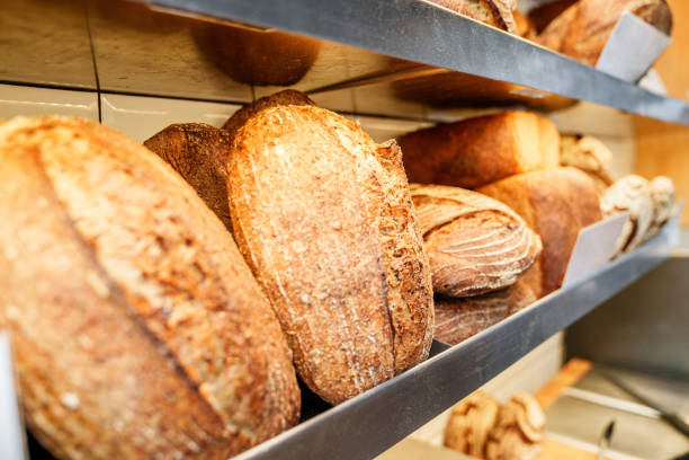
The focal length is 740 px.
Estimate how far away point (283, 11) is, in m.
0.59
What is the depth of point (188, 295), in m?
0.57
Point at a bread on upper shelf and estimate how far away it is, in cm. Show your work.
Position in the image: (331, 245)
Edge pixels: (282, 105), (383, 380)
Span in the image = sqrt((383 - 282)^2 + (380 - 105)^2) = 293 px
Actual span ≈ 27.0 cm
Depth = focal length * actual span / span in the image = 740 * 27.0 / 293 = 68.2 cm
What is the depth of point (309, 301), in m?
0.67
